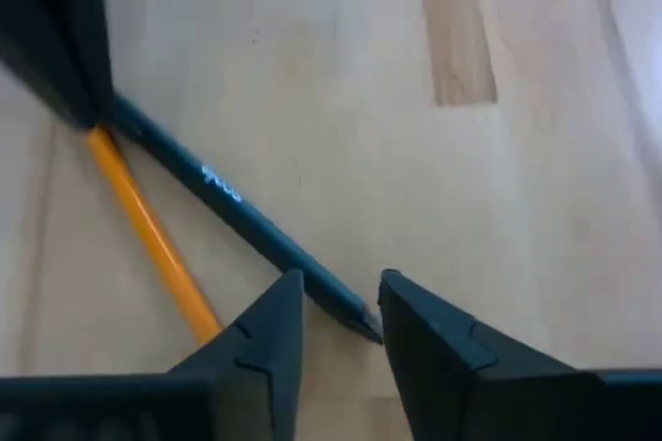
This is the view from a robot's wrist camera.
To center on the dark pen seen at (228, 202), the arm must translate left.
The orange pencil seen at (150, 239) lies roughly 2.9 in from the fingertips.
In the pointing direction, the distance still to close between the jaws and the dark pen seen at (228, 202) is 1.4 in.
